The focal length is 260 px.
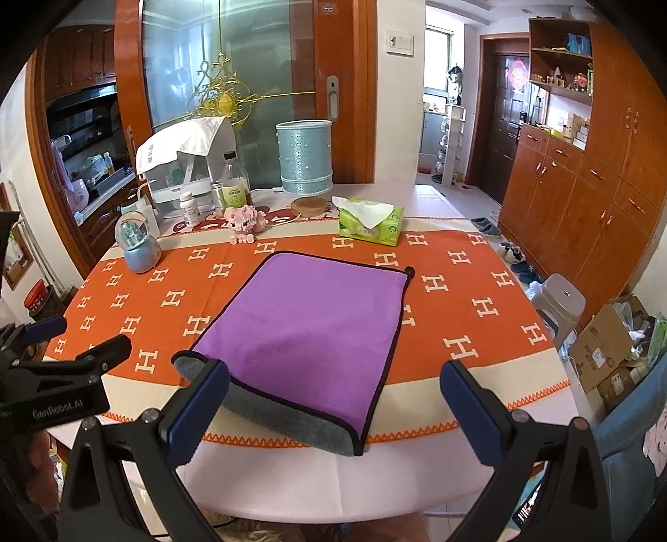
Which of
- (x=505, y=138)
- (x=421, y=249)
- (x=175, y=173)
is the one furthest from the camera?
(x=505, y=138)

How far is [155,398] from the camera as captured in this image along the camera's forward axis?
29.3 cm

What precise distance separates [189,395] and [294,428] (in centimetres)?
21.9

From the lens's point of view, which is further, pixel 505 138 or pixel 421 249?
pixel 505 138

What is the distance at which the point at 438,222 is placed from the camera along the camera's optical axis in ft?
2.087

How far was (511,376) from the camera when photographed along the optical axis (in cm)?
31.0

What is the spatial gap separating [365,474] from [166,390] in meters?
0.307

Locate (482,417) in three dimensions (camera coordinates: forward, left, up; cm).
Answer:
(7.4, -5.5, -4.9)

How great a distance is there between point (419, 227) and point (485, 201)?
102.01 inches

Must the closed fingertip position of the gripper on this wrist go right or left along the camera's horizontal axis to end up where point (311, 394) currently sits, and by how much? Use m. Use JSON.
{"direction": "left", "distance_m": 0.031}

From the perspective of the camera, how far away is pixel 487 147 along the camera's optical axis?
246.8 centimetres

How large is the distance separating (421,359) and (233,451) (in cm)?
29.0

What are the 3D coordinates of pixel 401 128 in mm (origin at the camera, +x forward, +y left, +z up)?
(712, -223, 525)

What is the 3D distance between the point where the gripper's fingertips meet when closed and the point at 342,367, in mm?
225

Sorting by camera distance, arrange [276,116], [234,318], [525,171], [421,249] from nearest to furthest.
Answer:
[234,318] < [421,249] < [276,116] < [525,171]

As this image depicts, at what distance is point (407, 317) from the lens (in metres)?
0.408

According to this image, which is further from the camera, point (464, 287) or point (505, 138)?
point (505, 138)

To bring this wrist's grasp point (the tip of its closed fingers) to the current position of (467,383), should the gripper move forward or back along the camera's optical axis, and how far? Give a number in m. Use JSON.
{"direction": "back", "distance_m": 0.038}

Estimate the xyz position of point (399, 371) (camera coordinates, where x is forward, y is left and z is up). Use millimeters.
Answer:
(337, -92, -119)

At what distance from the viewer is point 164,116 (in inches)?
24.05

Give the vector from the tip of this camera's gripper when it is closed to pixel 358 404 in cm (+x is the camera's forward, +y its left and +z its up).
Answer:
(17.2, -3.0, -11.5)

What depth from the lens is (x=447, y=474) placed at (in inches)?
8.83

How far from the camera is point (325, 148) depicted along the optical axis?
548 millimetres

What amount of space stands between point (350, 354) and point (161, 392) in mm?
302

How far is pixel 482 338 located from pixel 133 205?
920mm

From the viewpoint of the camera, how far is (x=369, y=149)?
0.763 m

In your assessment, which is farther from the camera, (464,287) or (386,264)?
(386,264)
